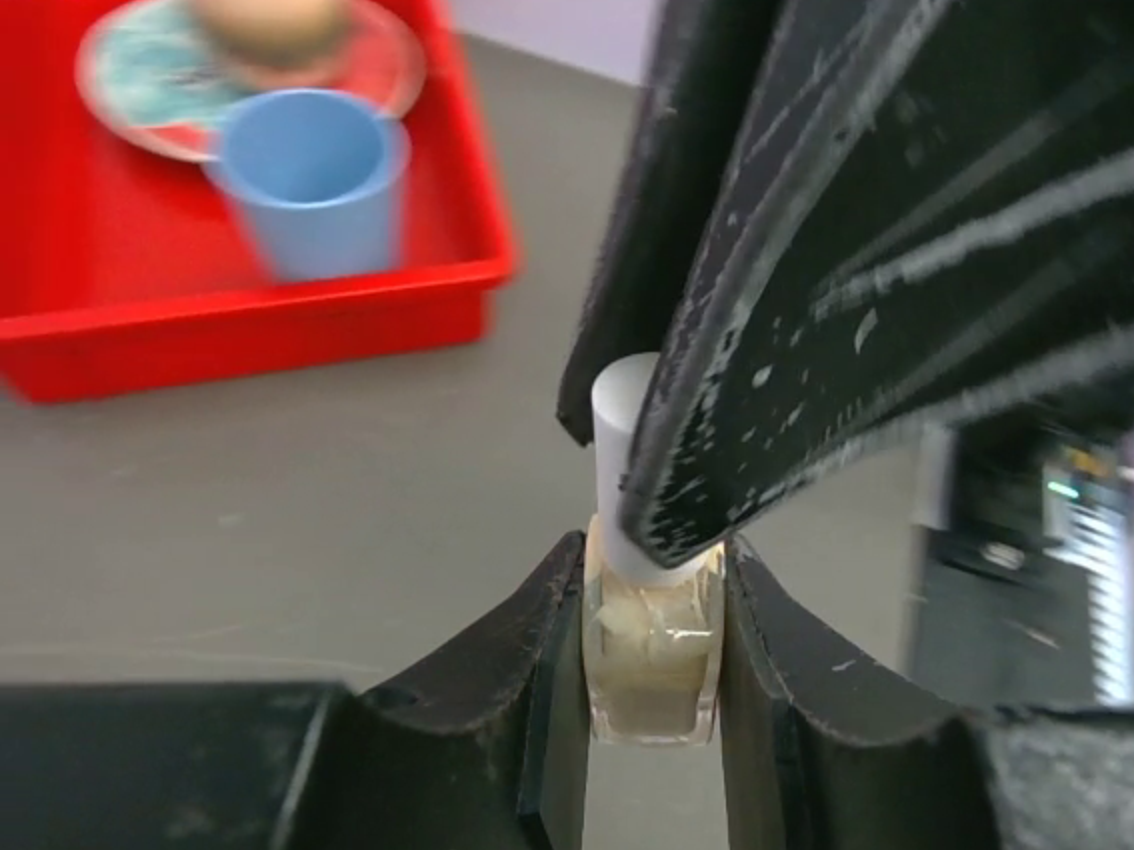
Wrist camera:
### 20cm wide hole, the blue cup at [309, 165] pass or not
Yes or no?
yes

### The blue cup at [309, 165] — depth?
I'd say 43cm.

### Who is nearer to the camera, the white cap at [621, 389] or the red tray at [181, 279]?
It's the white cap.

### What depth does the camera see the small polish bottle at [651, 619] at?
About 11cm.

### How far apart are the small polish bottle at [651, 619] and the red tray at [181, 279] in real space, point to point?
I get 50cm.

